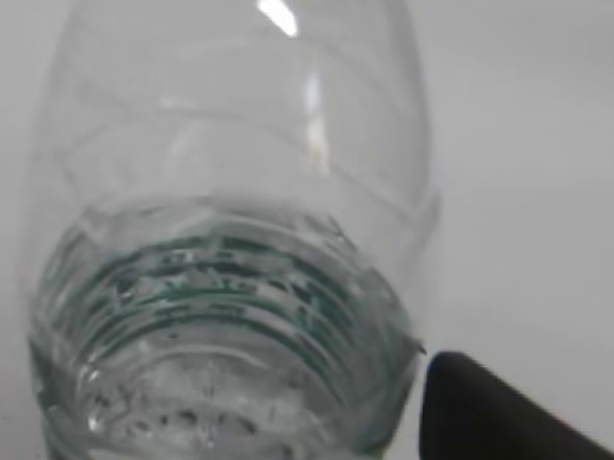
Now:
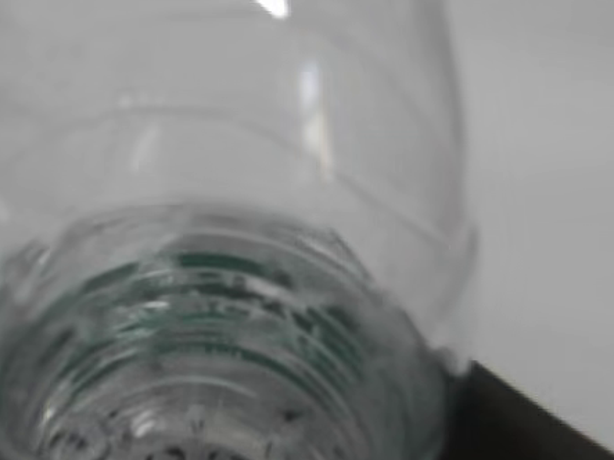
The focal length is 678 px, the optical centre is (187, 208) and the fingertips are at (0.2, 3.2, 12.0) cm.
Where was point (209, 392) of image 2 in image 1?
[220, 361]
